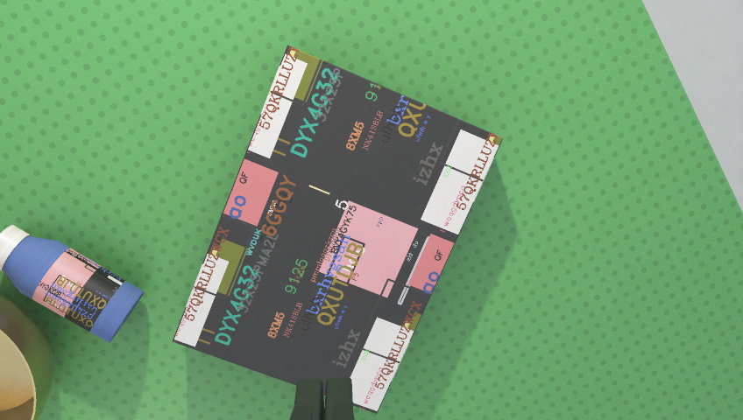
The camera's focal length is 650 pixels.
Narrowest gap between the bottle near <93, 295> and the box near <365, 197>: 3.3 cm
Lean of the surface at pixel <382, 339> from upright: 90°
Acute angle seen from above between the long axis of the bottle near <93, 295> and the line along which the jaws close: 37°
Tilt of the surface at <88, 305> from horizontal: 9°
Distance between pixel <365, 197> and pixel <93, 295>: 19.7 cm
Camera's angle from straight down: 13°
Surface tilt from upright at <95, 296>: 59°
